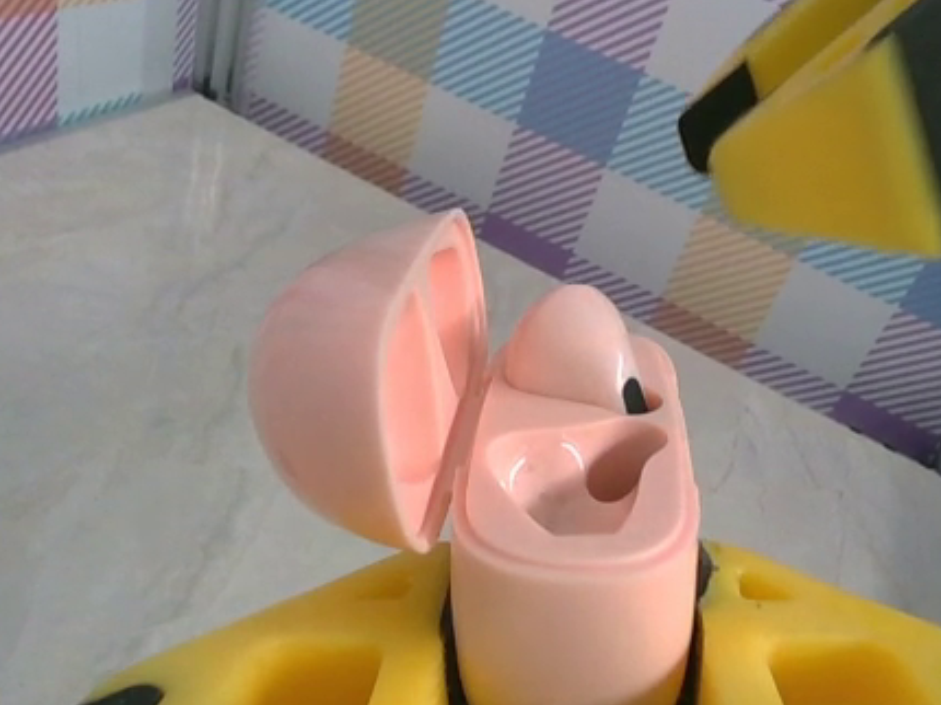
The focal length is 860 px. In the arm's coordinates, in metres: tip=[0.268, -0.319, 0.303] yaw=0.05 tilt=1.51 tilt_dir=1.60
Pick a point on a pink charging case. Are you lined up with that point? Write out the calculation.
Pink charging case: pixel (388, 419)
Going straight down, the gripper lands at: (574, 595)
Gap right in the image ≈ -0.024 m
Gap up in the image ≈ -0.013 m (measured parallel to the ground, though from here the point appears above the landing spot)
Image right, in the arm's axes = (cos(yaw), sin(yaw)) = (cos(0.05), sin(0.05)) = (0.999, 0.050)
Image up, in the arm's axes = (-sin(yaw), cos(yaw)) = (-0.050, 0.999)
Move = gap right × image right + gap up × image up = -0.024 × (0.999, 0.050) + (-0.013) × (-0.050, 0.999) = (-0.023, -0.014) m
Goal = tip + move = (0.268, -0.319) + (-0.023, -0.014) = (0.245, -0.333) m
Distance to move = √((-0.023)² + (-0.014)²) = 0.027 m
Lined up (within 0.02 m)? 0.027 ≥ 0.02, so no
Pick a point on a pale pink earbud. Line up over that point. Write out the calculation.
Pale pink earbud: pixel (567, 353)
Going straight down, the gripper lands at: (574, 595)
Gap right in the image ≈ -0.009 m
Gap up in the image ≈ 0.006 m
Image right, in the arm's axes = (cos(yaw), sin(yaw)) = (cos(0.05), sin(0.05)) = (0.999, 0.050)
Image up, in the arm's axes = (-sin(yaw), cos(yaw)) = (-0.050, 0.999)
Move = gap right × image right + gap up × image up = -0.009 × (0.999, 0.050) + 0.006 × (-0.050, 0.999) = (-0.009, 0.006) m
Goal = tip + move = (0.268, -0.319) + (-0.009, 0.006) = (0.259, -0.313) m
Distance to move = √((-0.009)² + 0.006²) = 0.011 m
Lined up to begin with (within 0.02 m)? 0.011 < 0.02, so yes
